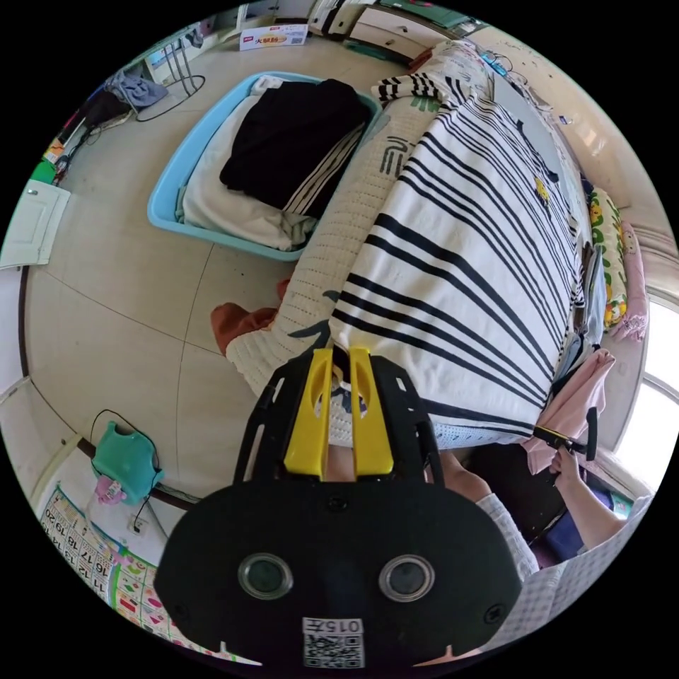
<question>Find the depth of point [168, 302]. Roughly is fine.</question>
<answer>49 centimetres from the camera.</answer>
<question>Find the depth of point [425, 298]. Roughly is fine.</question>
<answer>17 centimetres from the camera.</answer>
<question>Find the depth of point [394, 337]. Roughly is fine.</question>
<answer>16 centimetres from the camera.</answer>
<question>Find the depth of point [454, 293]. Roughly is fine.</question>
<answer>17 centimetres from the camera.</answer>
<question>Find the depth of point [395, 199]. Roughly is fine.</question>
<answer>15 centimetres from the camera.</answer>
<question>Find the depth of point [212, 463]. Roughly is fine.</question>
<answer>66 centimetres from the camera.</answer>
<question>How far is point [491, 355] located from point [212, 463]? Roughly is fine.</question>
<answer>~101 centimetres</answer>
<question>I want to know how far point [491, 355] is from the camera. Roughly is fine.</question>
<answer>Roughly 21 centimetres from the viewpoint.</answer>
